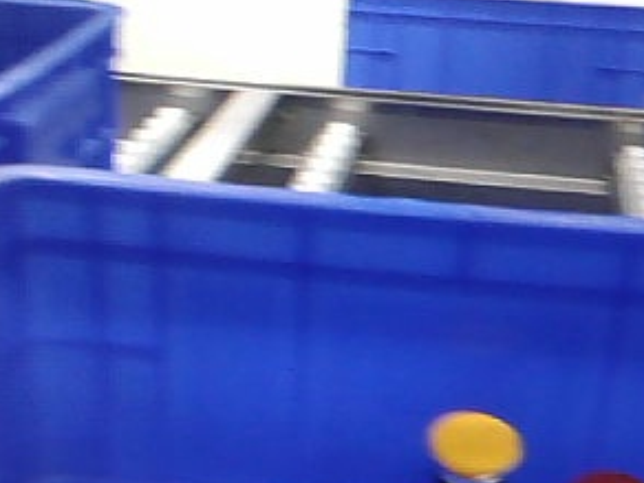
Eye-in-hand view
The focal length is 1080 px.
Estimate how far from the lens the point at <226, 234> is. Use a full sentence.
Answer:
Measured from the camera, the point at <226, 234> is 0.442 metres away.
Am I right that the point at <510, 331> is closer to the camera than the point at <263, 144>, or not?
Answer:
yes
I need the actual distance from the point at <422, 234> to the point at <510, 331>, not the on-screen one. Use a full sentence.
Answer:
Going straight from the point at <422, 234> to the point at <510, 331> covers 0.055 metres.
the depth at the point at <34, 212>? Use a full sentence.
Answer:
The point at <34, 212> sits 0.454 metres from the camera.
For the point at <422, 234> and the point at <400, 78>, which is farther from the camera? Use a full sentence.
Answer:
Out of the point at <422, 234> and the point at <400, 78>, the one further from the camera is the point at <400, 78>.
Guess how far the point at <230, 208> is from the lens. Use a full sentence.
Answer:
The camera sees the point at <230, 208> at a depth of 0.437 metres.
I'm wondering how far the point at <263, 144> is from the point at <400, 78>. Use a full sentence.
Answer:
The distance from the point at <400, 78> to the point at <263, 144> is 0.256 metres.
Straight-line distance, the point at <226, 234> to the point at <230, 208>? Use a full sentence.
Answer:
The distance of the point at <226, 234> from the point at <230, 208> is about 0.012 metres.
